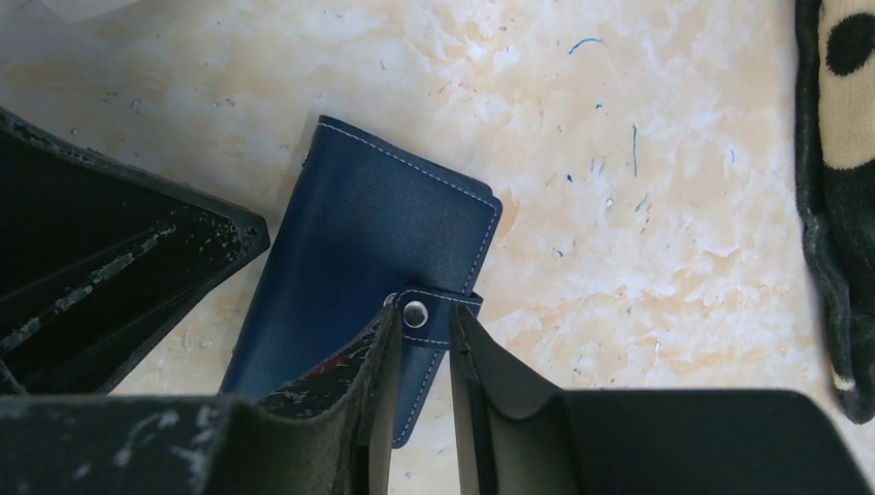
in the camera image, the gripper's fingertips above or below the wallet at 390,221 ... Below.
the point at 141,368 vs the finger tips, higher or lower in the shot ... Lower.
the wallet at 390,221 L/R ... Left.
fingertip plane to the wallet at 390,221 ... 0.031 m.
